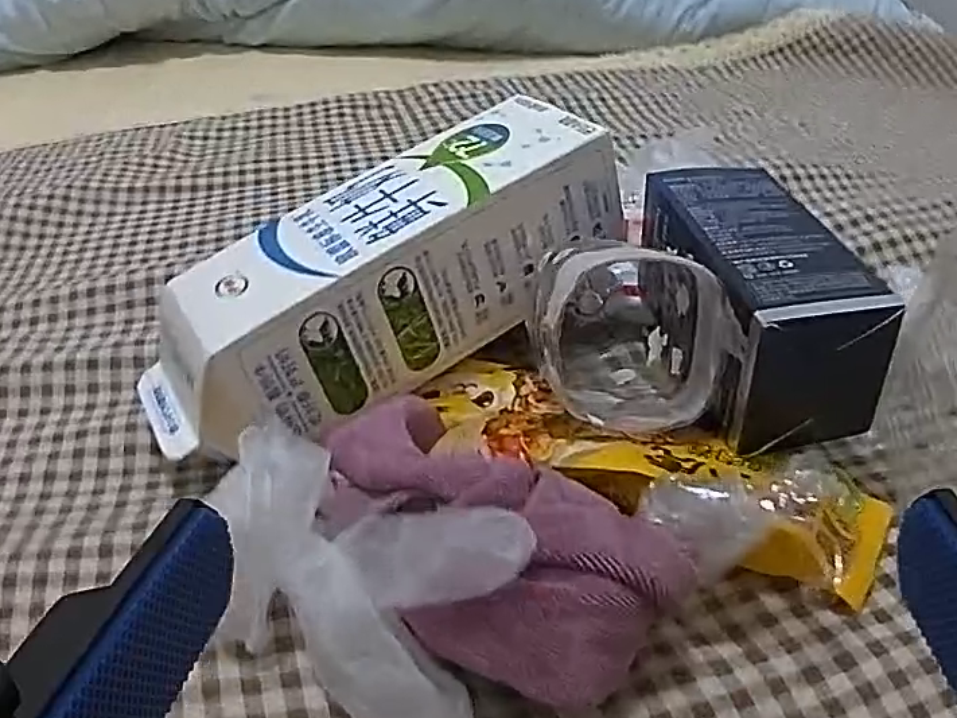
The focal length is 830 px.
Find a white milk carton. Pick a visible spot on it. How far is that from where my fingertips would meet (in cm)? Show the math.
Where the fingertips would meet: pixel (557, 482), depth ~ 13.1 cm
White milk carton: pixel (382, 282), depth ~ 31.8 cm
Forward = object depth - fingertip depth = 31.8 - 13.1 = 18.7 cm
Right of the fingertips ~ -6.8 cm
Down from the fingertips ~ -2.9 cm
Total distance = sqrt(forward**2 + right**2 + down**2) = sqrt(18.7**2 + (-6.8)**2 + (-2.9)**2) = 20.1 cm
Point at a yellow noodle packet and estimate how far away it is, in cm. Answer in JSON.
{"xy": [824, 536], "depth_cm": 26.4}
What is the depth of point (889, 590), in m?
0.25
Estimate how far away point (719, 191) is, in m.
0.35
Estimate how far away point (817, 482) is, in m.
0.28
